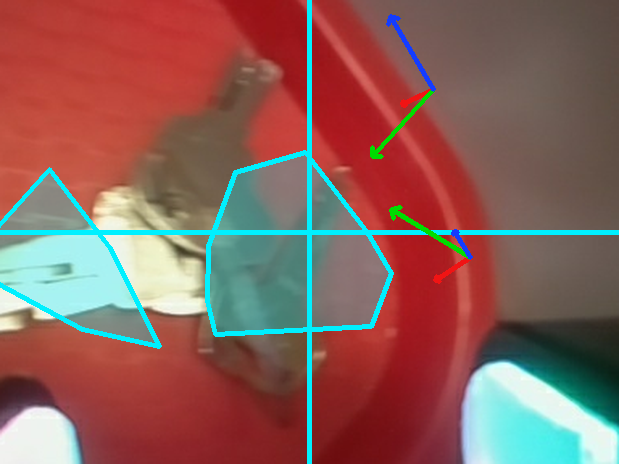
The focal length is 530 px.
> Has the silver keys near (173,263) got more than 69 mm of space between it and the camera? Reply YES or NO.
YES
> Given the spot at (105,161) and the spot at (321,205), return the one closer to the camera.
spot at (105,161)
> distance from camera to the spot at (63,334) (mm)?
100
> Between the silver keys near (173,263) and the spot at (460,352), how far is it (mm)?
67
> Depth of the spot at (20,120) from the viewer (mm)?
103
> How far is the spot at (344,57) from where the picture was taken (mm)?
123
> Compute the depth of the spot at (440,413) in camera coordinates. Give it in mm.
118
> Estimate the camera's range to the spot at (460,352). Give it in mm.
122
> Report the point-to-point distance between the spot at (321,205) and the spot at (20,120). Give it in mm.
69
